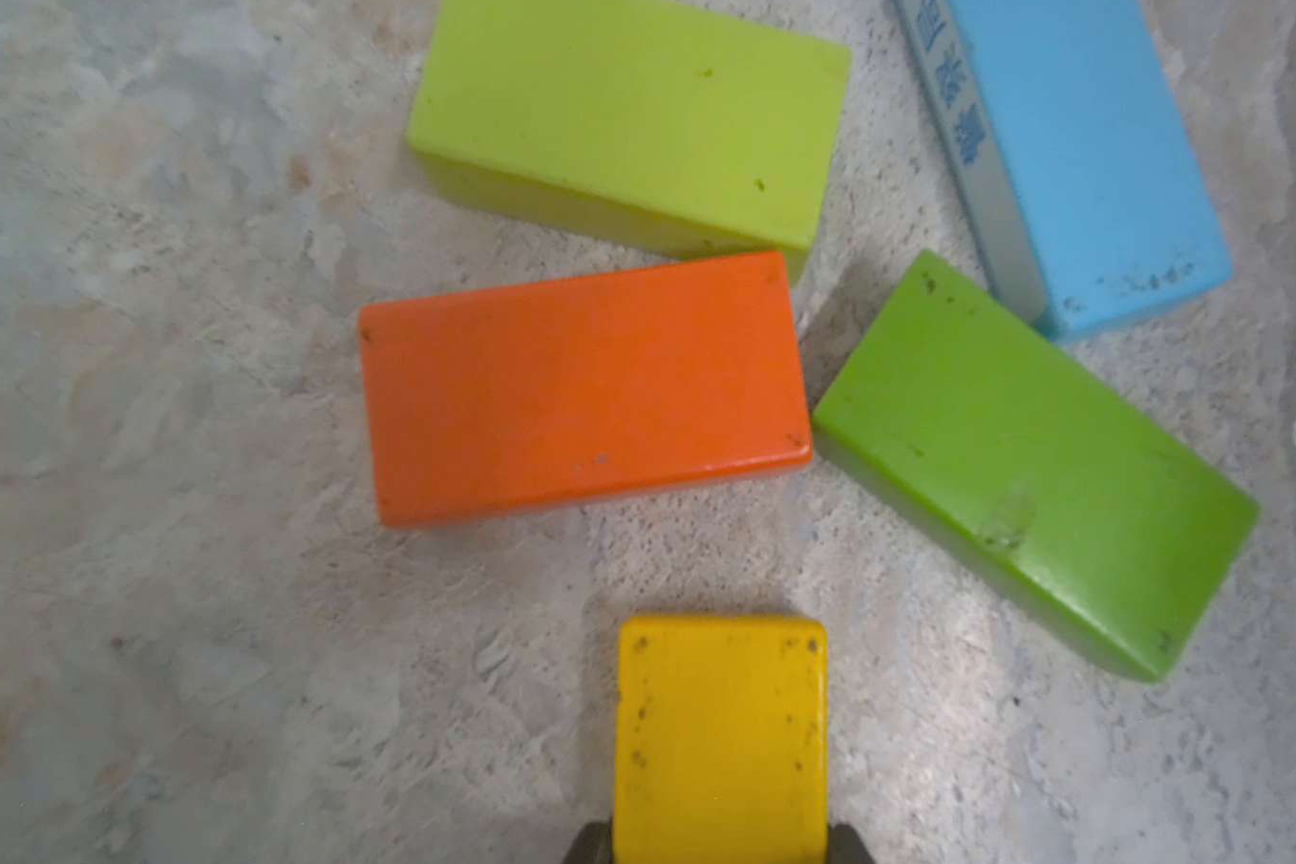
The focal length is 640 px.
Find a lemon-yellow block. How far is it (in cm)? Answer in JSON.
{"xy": [622, 115], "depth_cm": 8.8}
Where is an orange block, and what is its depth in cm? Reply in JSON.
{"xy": [577, 390], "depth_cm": 8.5}
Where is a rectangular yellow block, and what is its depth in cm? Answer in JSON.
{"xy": [724, 684], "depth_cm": 8.5}
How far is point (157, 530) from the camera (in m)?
0.092
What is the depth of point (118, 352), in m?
0.094
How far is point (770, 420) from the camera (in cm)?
8.5
